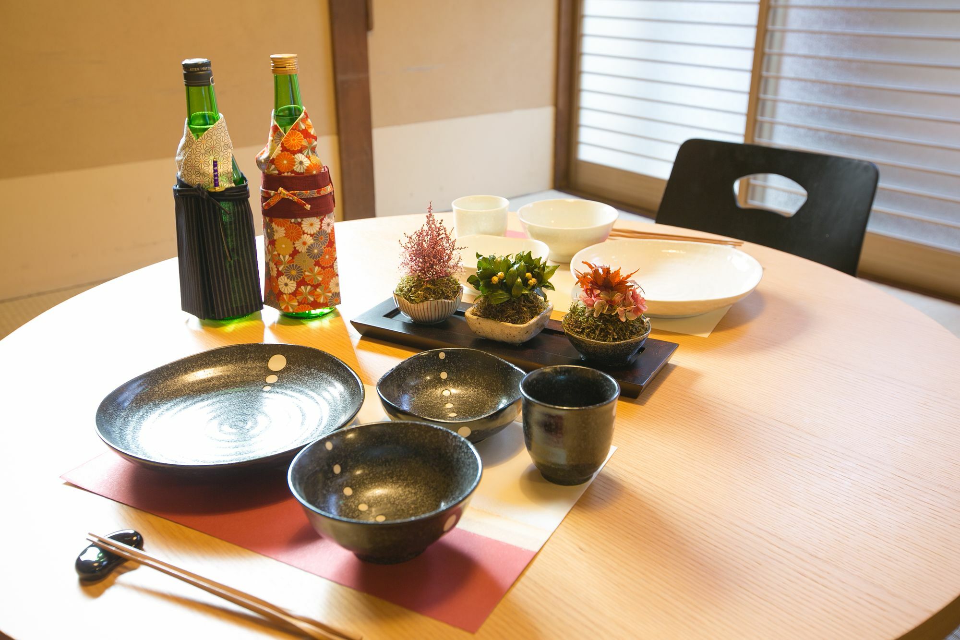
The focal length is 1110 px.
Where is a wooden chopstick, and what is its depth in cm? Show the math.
Location: (226, 593)
Edge pixels: (88, 535), (359, 639)
Size in pixels = √((359 − 88)² + (639 − 535)²) = 290 px
Actual size ≈ 19.6 cm
Distance from the camera = focal length × actual size ÷ size in pixels = 1110 × 19.6 ÷ 290 = 75.0 cm
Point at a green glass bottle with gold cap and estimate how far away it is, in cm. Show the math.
Location: (299, 219)
Edge pixels: (284, 54), (305, 317)
Size in pixels = √((305 − 284)² + (317 − 54)²) = 264 px
Actual size ≈ 26.2 cm
Distance from the camera = focal length × actual size ÷ size in pixels = 1110 × 26.2 ÷ 264 = 110.2 cm
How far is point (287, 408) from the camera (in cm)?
95.4
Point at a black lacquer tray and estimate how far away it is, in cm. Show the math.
Location: (514, 354)
Edge pixels: (353, 319), (661, 368)
Size in pixels = √((661 − 353)² + (368 − 319)²) = 312 px
Actual size ≈ 29.7 cm
Distance from the camera = focal length × actual size ÷ size in pixels = 1110 × 29.7 ÷ 312 = 105.7 cm
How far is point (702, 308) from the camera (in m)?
1.110
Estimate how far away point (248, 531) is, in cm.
81.9
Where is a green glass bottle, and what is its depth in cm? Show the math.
Location: (287, 121)
Edge pixels: (281, 54), (308, 317)
Size in pixels = √((308 − 281)² + (317 − 54)²) = 264 px
Actual size ≈ 25.9 cm
Distance from the camera = focal length × actual size ÷ size in pixels = 1110 × 25.9 ÷ 264 = 108.9 cm
